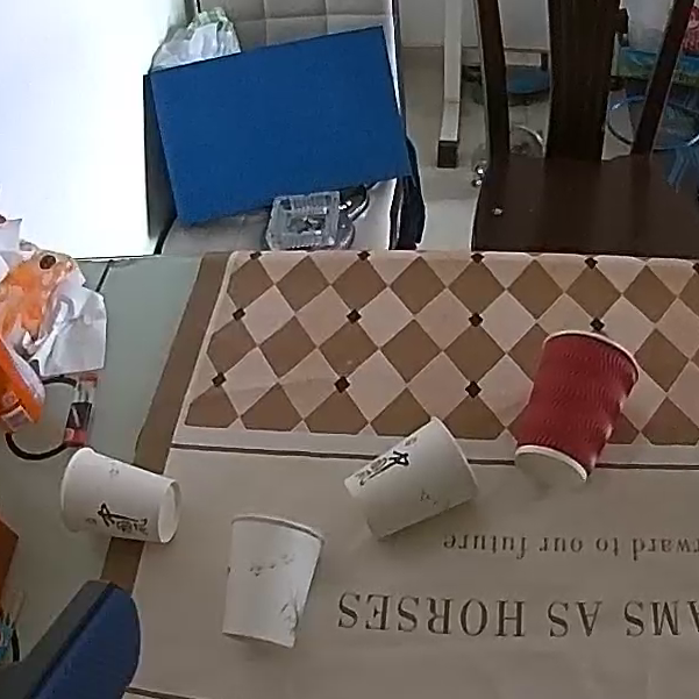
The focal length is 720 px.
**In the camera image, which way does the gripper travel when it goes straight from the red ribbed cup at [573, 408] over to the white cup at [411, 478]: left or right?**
left

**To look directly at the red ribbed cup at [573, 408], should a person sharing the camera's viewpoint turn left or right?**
right

